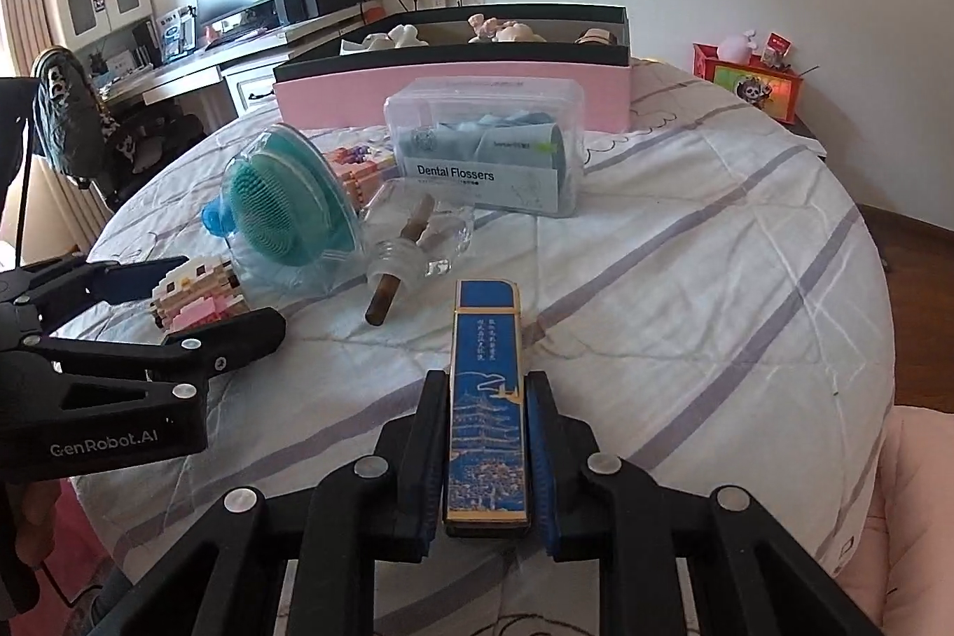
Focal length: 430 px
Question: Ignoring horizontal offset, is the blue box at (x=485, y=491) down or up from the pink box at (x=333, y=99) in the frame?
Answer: down

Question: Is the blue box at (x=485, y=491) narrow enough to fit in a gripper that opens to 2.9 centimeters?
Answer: yes

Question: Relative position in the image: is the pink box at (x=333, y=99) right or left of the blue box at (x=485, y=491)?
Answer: left

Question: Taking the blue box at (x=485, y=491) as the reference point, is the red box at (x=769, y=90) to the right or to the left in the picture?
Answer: right

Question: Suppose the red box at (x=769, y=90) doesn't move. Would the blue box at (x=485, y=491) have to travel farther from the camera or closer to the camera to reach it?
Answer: farther

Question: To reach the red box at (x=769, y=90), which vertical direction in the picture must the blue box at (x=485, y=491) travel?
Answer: up

